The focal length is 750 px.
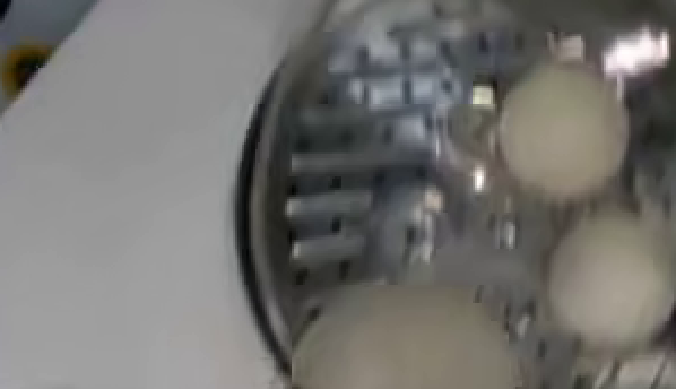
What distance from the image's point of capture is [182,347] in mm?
516

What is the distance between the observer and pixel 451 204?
1.384 ft

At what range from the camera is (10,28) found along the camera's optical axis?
100.5 centimetres

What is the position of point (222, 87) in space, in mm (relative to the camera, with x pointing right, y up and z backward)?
(-83, 77, -552)

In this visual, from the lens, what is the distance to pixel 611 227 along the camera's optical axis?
1.340 feet

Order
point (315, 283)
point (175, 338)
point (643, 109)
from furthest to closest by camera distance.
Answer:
point (175, 338), point (643, 109), point (315, 283)

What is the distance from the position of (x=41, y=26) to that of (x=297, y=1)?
22.53 inches

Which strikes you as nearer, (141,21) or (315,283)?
(315,283)

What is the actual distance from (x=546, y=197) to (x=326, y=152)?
0.130 meters

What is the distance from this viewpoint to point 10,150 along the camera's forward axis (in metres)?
0.511

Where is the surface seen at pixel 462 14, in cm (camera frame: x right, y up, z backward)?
(7.2, 10.3, -43.5)

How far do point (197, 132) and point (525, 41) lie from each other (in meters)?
0.237

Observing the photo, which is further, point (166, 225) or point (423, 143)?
point (166, 225)

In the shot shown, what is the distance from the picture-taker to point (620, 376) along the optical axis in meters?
0.418

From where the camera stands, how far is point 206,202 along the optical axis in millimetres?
536

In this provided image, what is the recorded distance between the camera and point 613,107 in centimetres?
42.3

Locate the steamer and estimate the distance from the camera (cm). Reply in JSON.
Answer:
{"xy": [299, 243], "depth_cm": 39.2}

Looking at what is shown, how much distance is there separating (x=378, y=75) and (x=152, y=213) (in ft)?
0.656

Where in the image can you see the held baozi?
[405,381]
